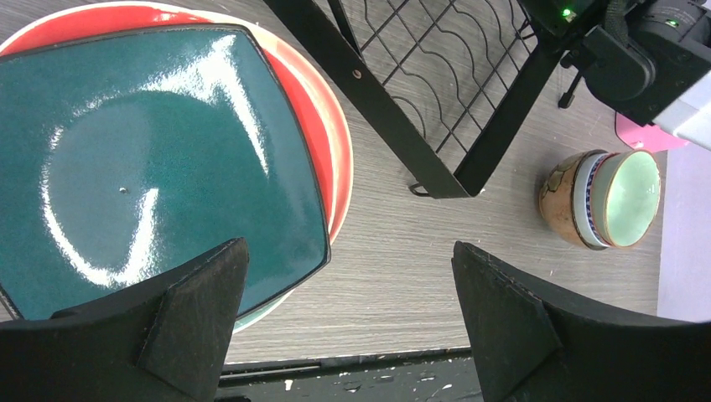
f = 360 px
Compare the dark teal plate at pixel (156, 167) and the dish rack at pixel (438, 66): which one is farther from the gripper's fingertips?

the dish rack

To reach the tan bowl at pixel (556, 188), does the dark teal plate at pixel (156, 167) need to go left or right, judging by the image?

right

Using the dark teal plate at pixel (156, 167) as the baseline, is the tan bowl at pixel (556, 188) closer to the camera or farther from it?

farther

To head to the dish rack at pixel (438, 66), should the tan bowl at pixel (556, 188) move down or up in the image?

up

